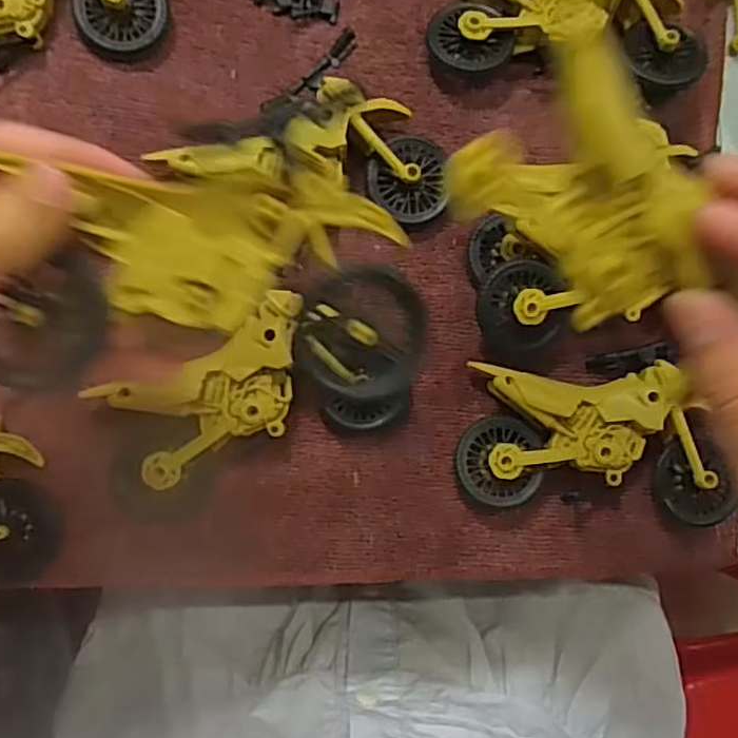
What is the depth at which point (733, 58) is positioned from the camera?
0.321 m

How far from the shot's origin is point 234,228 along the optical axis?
18.4 centimetres

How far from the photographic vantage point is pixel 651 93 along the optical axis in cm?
29.4

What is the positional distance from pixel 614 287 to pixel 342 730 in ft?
0.782

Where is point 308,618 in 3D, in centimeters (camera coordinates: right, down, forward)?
(-3.3, 13.7, 37.4)

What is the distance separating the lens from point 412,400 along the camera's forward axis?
28.7cm

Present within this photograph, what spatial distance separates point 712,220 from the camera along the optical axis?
0.149 meters

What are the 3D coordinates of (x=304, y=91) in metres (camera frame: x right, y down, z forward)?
(-0.026, -0.115, 0.287)

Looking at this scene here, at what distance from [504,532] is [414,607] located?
0.119 m

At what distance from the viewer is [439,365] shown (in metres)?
0.289

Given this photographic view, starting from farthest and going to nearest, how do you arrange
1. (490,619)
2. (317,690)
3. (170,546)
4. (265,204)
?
(490,619) → (317,690) → (170,546) → (265,204)

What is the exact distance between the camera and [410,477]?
0.932ft

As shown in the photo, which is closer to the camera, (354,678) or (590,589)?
(354,678)

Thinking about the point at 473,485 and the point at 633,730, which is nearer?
the point at 473,485

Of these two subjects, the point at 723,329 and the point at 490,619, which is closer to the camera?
the point at 723,329

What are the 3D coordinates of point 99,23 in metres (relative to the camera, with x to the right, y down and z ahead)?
(-0.109, -0.140, 0.289)

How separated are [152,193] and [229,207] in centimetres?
1.9

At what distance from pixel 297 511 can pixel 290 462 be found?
20mm

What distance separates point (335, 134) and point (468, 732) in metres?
0.272

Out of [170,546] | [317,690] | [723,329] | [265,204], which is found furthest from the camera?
[317,690]

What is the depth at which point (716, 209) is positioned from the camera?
0.487 ft

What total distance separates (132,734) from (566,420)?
28.1cm

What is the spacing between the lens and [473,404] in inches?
11.33
